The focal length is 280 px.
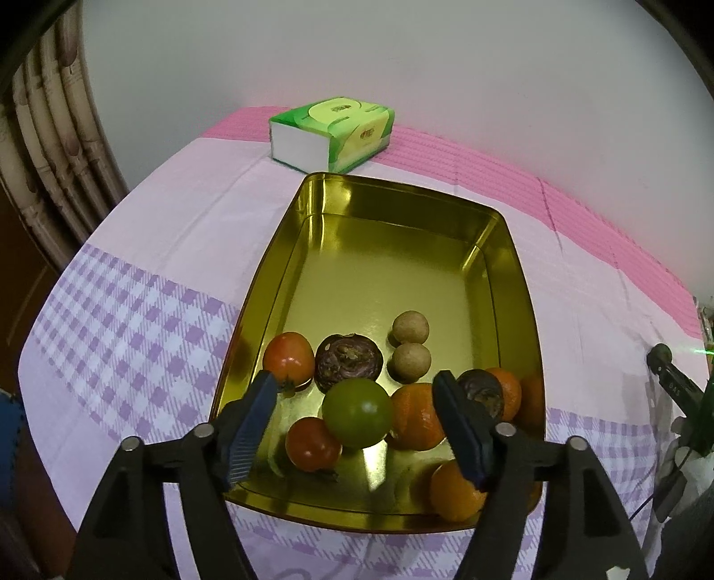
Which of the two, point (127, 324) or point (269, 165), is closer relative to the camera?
point (127, 324)

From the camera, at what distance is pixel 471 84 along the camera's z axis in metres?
0.288

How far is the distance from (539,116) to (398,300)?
0.391m

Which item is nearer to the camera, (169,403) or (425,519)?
(425,519)

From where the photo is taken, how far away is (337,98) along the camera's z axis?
0.960ft

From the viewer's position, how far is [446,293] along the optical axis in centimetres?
21.3

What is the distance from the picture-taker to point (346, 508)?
0.127 meters

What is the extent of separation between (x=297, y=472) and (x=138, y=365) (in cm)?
13.9

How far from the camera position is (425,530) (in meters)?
0.089

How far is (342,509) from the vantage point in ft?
0.415

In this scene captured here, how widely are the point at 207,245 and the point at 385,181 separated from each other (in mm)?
165

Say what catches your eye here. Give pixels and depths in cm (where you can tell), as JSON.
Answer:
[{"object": "green tomato", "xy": [357, 412], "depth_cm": 11.9}, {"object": "gold metal tray", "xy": [286, 250], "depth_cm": 19.3}, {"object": "green tissue pack", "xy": [333, 134], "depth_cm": 23.3}, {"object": "curtain", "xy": [54, 134]}]

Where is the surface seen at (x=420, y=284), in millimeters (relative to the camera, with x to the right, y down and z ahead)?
(52, -14, 215)

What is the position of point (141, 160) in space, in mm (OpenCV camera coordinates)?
(-677, -448, 586)

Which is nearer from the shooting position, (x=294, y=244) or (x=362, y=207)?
(x=294, y=244)

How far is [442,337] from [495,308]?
59mm

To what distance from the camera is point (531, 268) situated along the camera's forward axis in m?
0.245

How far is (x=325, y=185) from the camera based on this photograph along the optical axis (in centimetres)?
21.6
